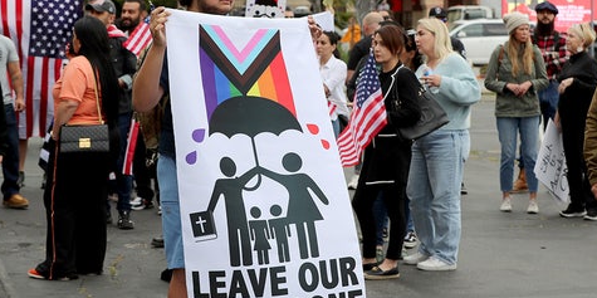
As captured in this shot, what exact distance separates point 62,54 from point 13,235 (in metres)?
3.36

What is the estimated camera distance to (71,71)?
9352mm

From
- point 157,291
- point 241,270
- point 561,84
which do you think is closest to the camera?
point 241,270

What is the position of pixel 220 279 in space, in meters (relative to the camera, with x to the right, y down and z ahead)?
(-0.31, 0.51, 5.38)

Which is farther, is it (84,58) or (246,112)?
(84,58)

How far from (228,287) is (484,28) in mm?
43912

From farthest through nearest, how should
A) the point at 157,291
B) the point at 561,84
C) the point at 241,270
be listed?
the point at 561,84 → the point at 157,291 → the point at 241,270

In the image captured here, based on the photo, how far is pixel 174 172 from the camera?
18.8 ft

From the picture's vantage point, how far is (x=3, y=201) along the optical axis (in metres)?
13.4

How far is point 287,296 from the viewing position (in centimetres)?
541

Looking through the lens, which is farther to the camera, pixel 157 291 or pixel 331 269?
pixel 157 291

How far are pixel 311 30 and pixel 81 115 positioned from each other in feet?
12.8

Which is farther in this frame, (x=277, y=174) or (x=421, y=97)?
(x=421, y=97)

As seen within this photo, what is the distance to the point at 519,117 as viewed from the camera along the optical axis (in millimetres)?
13309

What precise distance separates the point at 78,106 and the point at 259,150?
4082mm

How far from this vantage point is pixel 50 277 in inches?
369

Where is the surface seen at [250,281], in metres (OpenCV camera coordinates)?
(-0.19, 0.52, 5.40)

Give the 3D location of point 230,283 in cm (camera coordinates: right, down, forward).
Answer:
(-27, 53, 539)

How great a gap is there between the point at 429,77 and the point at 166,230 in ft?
15.3

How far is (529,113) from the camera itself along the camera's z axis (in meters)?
13.2

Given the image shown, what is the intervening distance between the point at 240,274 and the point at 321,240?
369 mm

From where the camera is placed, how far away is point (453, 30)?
49392 mm

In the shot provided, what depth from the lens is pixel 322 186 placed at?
18.5 feet
